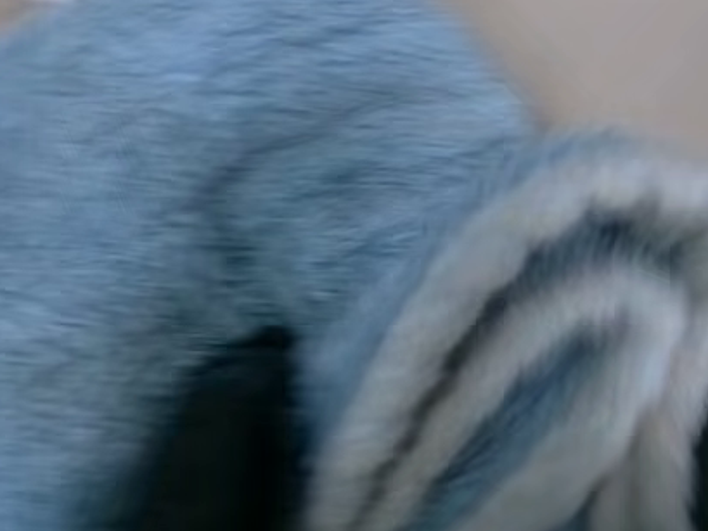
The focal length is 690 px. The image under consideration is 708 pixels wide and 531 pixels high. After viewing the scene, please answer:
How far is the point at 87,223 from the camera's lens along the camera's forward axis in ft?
0.29

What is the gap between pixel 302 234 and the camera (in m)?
0.08

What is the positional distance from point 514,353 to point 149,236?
0.05 meters

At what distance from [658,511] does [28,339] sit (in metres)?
0.07

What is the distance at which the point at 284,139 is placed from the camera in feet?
0.29

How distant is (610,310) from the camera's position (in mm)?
65

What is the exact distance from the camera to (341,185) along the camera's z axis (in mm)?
83

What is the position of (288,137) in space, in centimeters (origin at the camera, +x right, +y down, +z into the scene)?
(-0.8, -1.6, 8.7)

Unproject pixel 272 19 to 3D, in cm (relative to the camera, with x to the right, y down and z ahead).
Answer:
(-1.0, -3.2, 9.0)

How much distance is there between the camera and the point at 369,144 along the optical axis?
8.4 centimetres

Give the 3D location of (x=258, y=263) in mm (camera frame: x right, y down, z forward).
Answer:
(-12, 0, 85)

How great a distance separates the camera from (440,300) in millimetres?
66

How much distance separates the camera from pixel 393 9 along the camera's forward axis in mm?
90

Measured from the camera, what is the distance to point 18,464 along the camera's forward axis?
7.7 centimetres

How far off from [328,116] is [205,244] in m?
0.02

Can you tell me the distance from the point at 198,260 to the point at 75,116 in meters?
0.03

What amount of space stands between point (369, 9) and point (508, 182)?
1.38 inches
